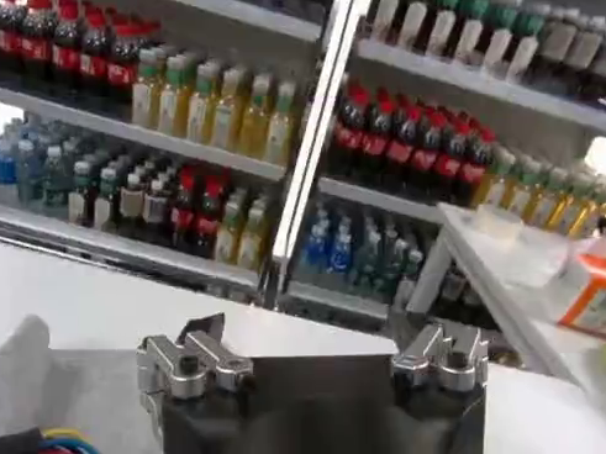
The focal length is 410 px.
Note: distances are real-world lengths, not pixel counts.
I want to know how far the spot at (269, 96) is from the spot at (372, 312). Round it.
68 cm
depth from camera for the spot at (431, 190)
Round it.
115 cm
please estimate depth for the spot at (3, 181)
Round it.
114 cm
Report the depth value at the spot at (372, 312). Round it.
121 cm
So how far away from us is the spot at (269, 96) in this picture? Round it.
108 cm
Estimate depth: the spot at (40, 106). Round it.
104 cm
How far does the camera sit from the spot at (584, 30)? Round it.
101 cm
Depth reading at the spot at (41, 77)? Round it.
105 cm
